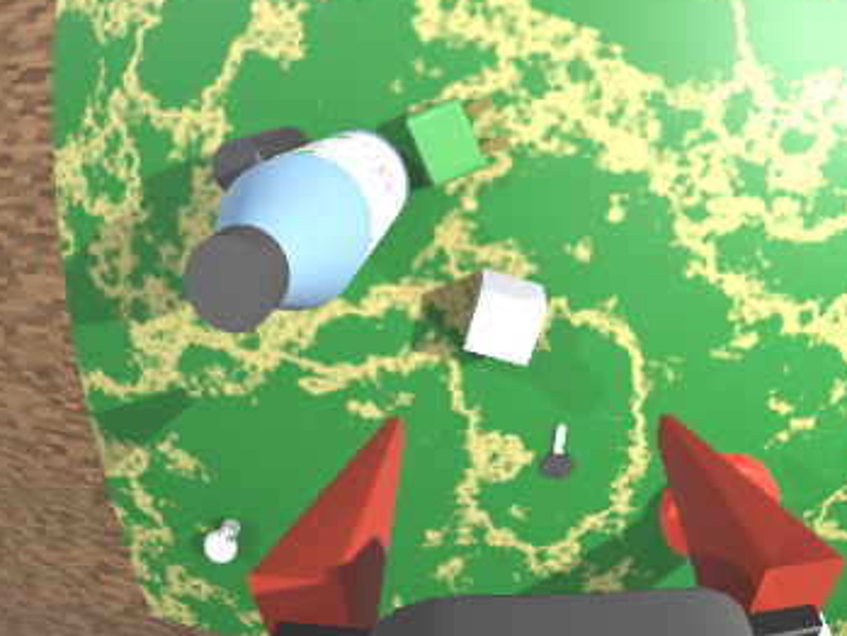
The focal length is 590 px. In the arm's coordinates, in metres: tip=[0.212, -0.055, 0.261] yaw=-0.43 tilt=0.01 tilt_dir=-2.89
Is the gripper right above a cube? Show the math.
Cube: at (506, 316)
Going straight down, the gripper lands at: (512, 231)
Error right in the image ≈ -0.005 m
Error up in the image ≈ -0.037 m
Image right, in the arm's axes = (cos(yaw), sin(yaw)) = (cos(-0.43), sin(-0.43)) = (0.909, -0.417)
Image up, in the arm's axes = (-sin(yaw), cos(yaw)) = (0.417, 0.909)
Move = error right × image right + error up × image up = -0.005 × (0.909, -0.417) + (-0.037) × (0.417, 0.909) = (-0.020, -0.032) m
Goal = tip + move = (0.212, -0.055) + (-0.020, -0.032) = (0.192, -0.087) m
Length of the move = √((-0.020)² + (-0.032)²) = 0.038 m
Lined up (within 0.02 m)? 0.038 ≥ 0.02, so no
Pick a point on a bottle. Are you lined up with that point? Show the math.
Bottle: at (302, 226)
Going straight down, the gripper lands at: (512, 231)
Error right in the image ≈ -0.071 m
Error up in the image ≈ 0.039 m
Image right, in the arm's axes = (cos(yaw), sin(yaw)) = (cos(-0.43), sin(-0.43)) = (0.909, -0.417)
Image up, in the arm's axes = (-sin(yaw), cos(yaw)) = (0.417, 0.909)
Move = error right × image right + error up × image up = -0.071 × (0.909, -0.417) + 0.039 × (0.417, 0.909) = (-0.048, 0.065) m
Goal = tip + move = (0.212, -0.055) + (-0.048, 0.065) = (0.164, 0.010) m
Length of the move = √((-0.048)² + 0.065²) = 0.081 m
Lined up (within 0.02 m)? 0.081 ≥ 0.02, so no
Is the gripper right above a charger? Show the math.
Charger: at (450, 139)
Going straight down, the gripper lands at: (512, 231)
Error right in the image ≈ -0.032 m
Error up in the image ≈ 0.053 m
Image right, in the arm's axes = (cos(yaw), sin(yaw)) = (cos(-0.43), sin(-0.43)) = (0.909, -0.417)
Image up, in the arm's axes = (-sin(yaw), cos(yaw)) = (0.417, 0.909)
Move = error right × image right + error up × image up = -0.032 × (0.909, -0.417) + 0.053 × (0.417, 0.909) = (-0.007, 0.062) m
Goal = tip + move = (0.212, -0.055) + (-0.007, 0.062) = (0.205, 0.007) m
Length of the move = √((-0.007)² + 0.062²) = 0.062 m
Lined up (within 0.02 m)? 0.062 ≥ 0.02, so no
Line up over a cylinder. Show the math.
Cylinder: at (253, 151)
Going straight down, the gripper lands at: (512, 231)
Error right in the image ≈ -0.116 m
Error up in the image ≈ 0.058 m
Image right, in the arm's axes = (cos(yaw), sin(yaw)) = (cos(-0.43), sin(-0.43)) = (0.909, -0.417)
Image up, in the arm's axes = (-sin(yaw), cos(yaw)) = (0.417, 0.909)
Move = error right × image right + error up × image up = -0.116 × (0.909, -0.417) + 0.058 × (0.417, 0.909) = (-0.081, 0.101) m
Goal = tip + move = (0.212, -0.055) + (-0.081, 0.101) = (0.131, 0.046) m
Length of the move = √((-0.081)² + 0.101²) = 0.129 m
Lined up already (within 0.02 m)? 0.129 ≥ 0.02, so no
